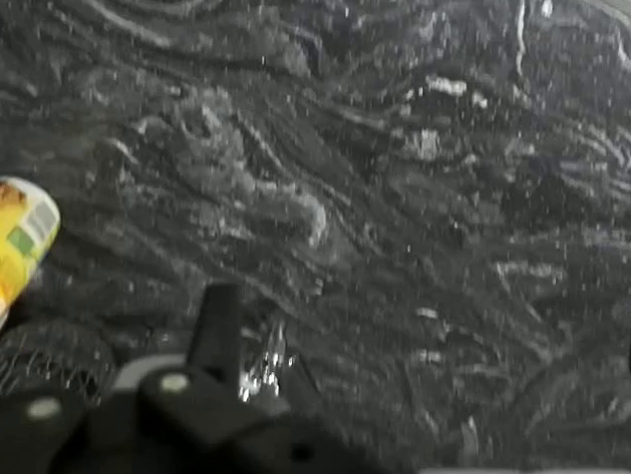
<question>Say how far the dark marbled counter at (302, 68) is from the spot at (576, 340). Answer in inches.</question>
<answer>10.5 in.</answer>
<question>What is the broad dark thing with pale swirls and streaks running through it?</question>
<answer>It is a marbled, stone-like surface, probably a countertop.</answer>
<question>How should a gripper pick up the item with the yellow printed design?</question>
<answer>It should grip it gently around its sides, without squeezing hard enough to crush it.</answer>
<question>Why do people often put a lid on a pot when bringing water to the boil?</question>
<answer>The lid traps heat, so the water boils sooner.</answer>
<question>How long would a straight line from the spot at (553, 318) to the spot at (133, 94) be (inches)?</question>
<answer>12.2 in.</answer>
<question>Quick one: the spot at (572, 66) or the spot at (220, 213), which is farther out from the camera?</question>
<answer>The spot at (220, 213).</answer>
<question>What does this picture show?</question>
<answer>A dark, swirly stone-like surface is seen from above, with a colourful yellow item at the left edge, a dark mesh-like object at the lower left, and black gripper parts along the bottom.</answer>
